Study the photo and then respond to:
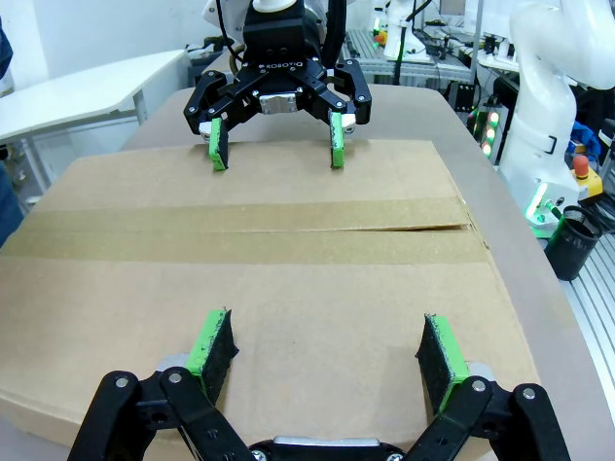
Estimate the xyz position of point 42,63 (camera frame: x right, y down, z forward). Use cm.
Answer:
(-117.4, -74.5, 111.5)

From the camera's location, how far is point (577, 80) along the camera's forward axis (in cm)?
39.1

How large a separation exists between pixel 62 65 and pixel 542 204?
1885 millimetres

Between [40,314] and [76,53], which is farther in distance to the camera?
[76,53]

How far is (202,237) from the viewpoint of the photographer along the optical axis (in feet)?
0.63

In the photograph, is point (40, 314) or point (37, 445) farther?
point (37, 445)

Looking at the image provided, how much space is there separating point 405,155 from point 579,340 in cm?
24.3

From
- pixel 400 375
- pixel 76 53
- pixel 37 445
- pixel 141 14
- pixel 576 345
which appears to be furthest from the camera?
pixel 141 14

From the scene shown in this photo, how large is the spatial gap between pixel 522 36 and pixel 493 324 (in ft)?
1.84

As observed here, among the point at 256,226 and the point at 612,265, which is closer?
the point at 256,226

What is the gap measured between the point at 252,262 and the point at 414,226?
92mm

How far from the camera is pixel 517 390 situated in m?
0.09

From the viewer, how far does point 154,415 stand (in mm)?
92

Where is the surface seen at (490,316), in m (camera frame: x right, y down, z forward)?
(0.086, 0.040, 0.146)

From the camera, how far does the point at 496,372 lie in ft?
0.41

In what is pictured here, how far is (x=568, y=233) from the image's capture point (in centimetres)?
44.6

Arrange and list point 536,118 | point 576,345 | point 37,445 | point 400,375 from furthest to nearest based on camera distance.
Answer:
point 536,118, point 576,345, point 37,445, point 400,375

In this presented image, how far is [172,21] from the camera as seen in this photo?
2.23 meters

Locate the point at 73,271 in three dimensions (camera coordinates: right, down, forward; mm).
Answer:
(-136, 24, 173)

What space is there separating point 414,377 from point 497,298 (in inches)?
2.47

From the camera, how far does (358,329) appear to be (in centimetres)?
14.6

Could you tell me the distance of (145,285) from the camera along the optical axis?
0.546 ft

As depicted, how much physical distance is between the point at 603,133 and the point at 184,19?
119.74 inches
